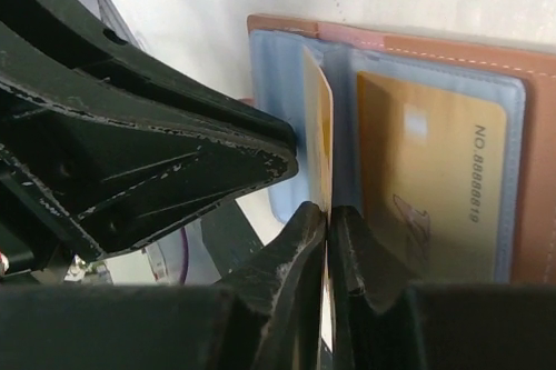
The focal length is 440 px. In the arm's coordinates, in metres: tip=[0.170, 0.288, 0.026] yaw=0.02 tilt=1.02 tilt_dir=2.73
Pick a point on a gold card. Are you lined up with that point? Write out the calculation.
Gold card: pixel (432, 142)
Where the gripper would land if lowered straight down: (358, 199)
Error right in the picture ≈ 0.030 m
Error up in the picture ≈ 0.034 m
Picture right, in the arm's axes = (cos(yaw), sin(yaw)) = (cos(0.02), sin(0.02)) = (1.000, 0.020)
Picture up, in the arm's axes = (-sin(yaw), cos(yaw)) = (-0.020, 1.000)
Move = error right × picture right + error up × picture up = 0.030 × (1.000, 0.020) + 0.034 × (-0.020, 1.000) = (0.029, 0.035) m
Target = tip + move = (0.170, 0.288) + (0.029, 0.035) = (0.199, 0.323) m
Length of the move = √(0.029² + 0.035²) = 0.045 m
Lined up (within 0.02 m)? 0.045 ≥ 0.02, so no
